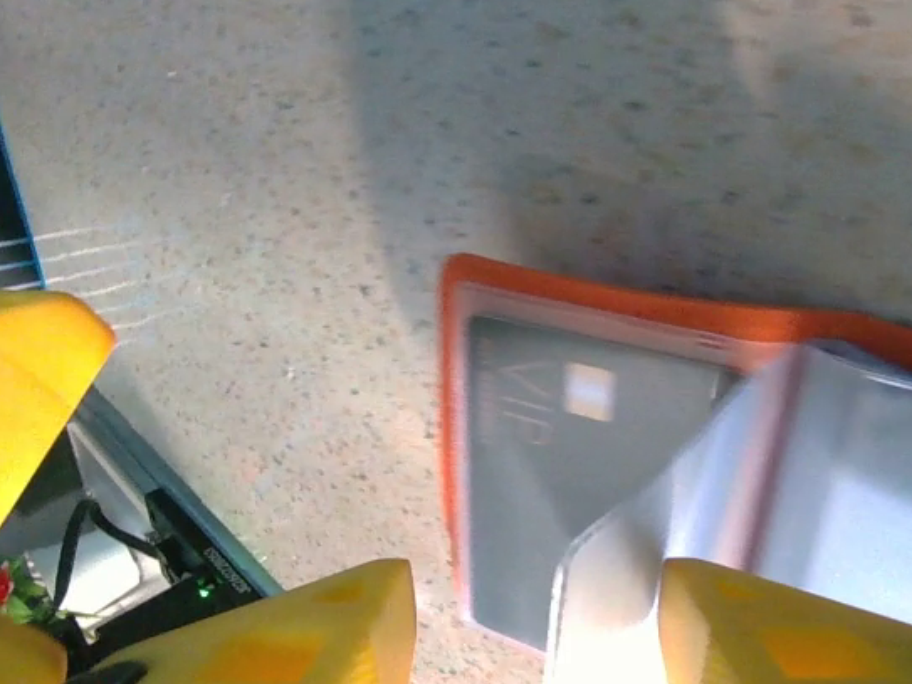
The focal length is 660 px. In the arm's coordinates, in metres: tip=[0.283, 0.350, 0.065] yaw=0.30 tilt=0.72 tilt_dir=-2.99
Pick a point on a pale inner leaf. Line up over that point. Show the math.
Pale inner leaf: pixel (860, 494)
Spot straight below the gripper: (670, 481)
Gap right in the image ~ 0.029 m
Gap up in the image ~ 0.002 m
Image right, in the arm's axes = (cos(yaw), sin(yaw)) = (cos(0.30), sin(0.30)) = (0.955, 0.296)
Image up, in the arm's axes = (-sin(yaw), cos(yaw)) = (-0.296, 0.955)
Move = gap right * image right + gap up * image up = 0.029 * (0.955, 0.296) + 0.002 * (-0.296, 0.955) = (0.027, 0.010) m
Goal = tip + move = (0.283, 0.350) + (0.027, 0.010) = (0.310, 0.360) m
Distance to move = sqrt(0.027**2 + 0.010**2) = 0.029 m
Already lined up (within 0.02 m)? 0.029 >= 0.02, so no
